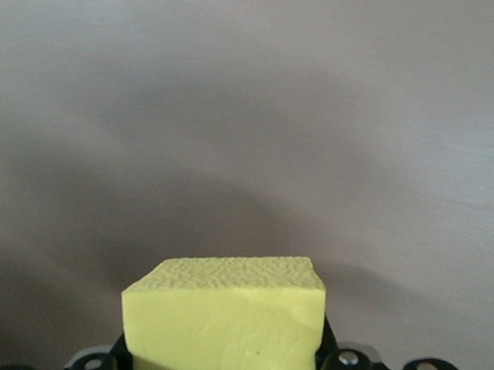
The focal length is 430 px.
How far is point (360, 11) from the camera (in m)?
0.200
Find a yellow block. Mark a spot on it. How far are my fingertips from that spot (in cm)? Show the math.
Where the fingertips would meet: pixel (232, 318), depth ≈ 16.4 cm
Yellow block: pixel (222, 332), depth ≈ 12.6 cm
Forward = object depth − fingertip depth = 12.6 − 16.4 = -3.8 cm
Right of the fingertips ≈ -0.1 cm
Down from the fingertips ≈ -1.0 cm
Straight-line distance = √(forward² + right² + down²) = √((-3.8)² + (-0.1)² + (-1.0)²) = 3.9 cm
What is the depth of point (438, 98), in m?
0.195
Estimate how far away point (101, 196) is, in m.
0.232
